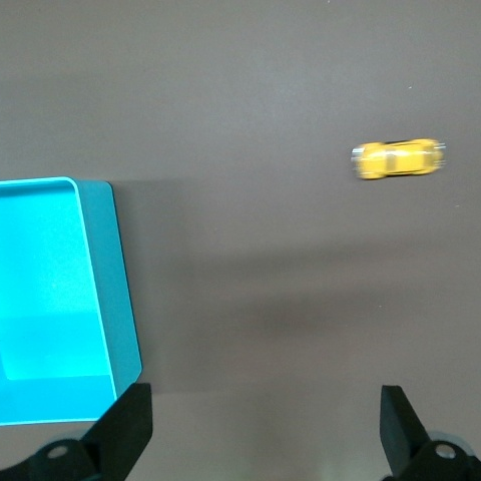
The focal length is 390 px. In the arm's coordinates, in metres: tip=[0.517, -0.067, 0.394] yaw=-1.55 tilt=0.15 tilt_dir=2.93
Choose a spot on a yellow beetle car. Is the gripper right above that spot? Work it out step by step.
Yellow beetle car: at (420, 155)
Spot straight below the gripper: (295, 221)
Offset right in the picture ≈ 0.171 m
Offset up in the picture ≈ 0.089 m
Picture right, in the arm's axes = (cos(yaw), sin(yaw)) = (cos(-1.55), sin(-1.55)) = (0.021, -1.000)
Picture up, in the arm's axes = (-sin(yaw), cos(yaw)) = (1.000, 0.021)
Move = offset right · picture right + offset up · picture up = 0.171 · (0.021, -1.000) + 0.089 · (1.000, 0.021) = (0.093, -0.169) m
New position = tip + move = (0.517, -0.067) + (0.093, -0.169) = (0.610, -0.236) m
Length of the move = √(0.093² + (-0.169)²) = 0.193 m
Lined up (within 0.02 m)? 0.193 ≥ 0.02, so no
